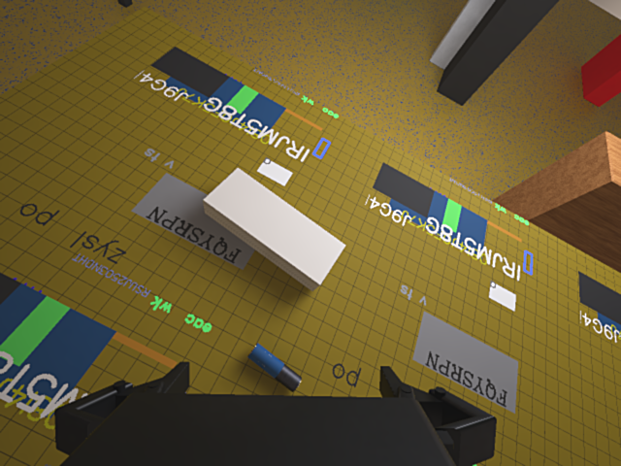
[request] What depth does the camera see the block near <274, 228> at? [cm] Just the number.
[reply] 28.1
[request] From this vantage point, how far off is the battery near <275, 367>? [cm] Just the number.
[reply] 24.5
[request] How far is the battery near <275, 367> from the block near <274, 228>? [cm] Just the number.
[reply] 12.6
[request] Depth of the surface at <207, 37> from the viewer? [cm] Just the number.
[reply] 133.6
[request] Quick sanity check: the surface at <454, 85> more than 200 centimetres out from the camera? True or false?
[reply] false
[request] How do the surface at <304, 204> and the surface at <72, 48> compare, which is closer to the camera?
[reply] surface at <304, 204>
